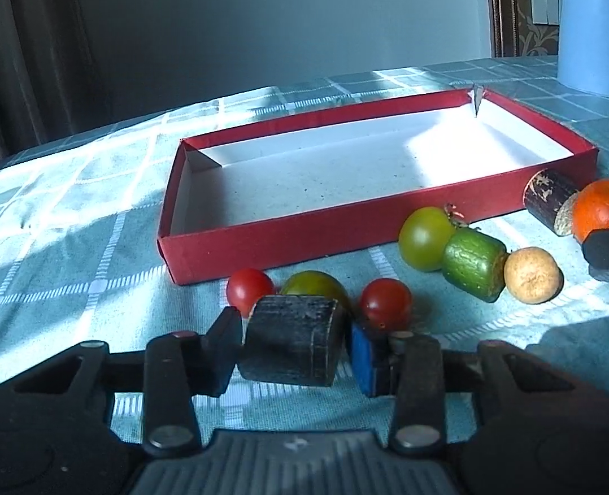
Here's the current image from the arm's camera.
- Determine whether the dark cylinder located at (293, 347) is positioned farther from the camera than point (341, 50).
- No
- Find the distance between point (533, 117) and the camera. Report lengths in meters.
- 0.331 meters.
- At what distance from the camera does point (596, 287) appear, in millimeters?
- Its depth is about 186 millimeters.
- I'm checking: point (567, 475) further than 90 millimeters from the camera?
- No
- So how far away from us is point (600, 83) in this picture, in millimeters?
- It's about 475 millimeters away.
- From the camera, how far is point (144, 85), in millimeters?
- About 1186 millimeters from the camera.
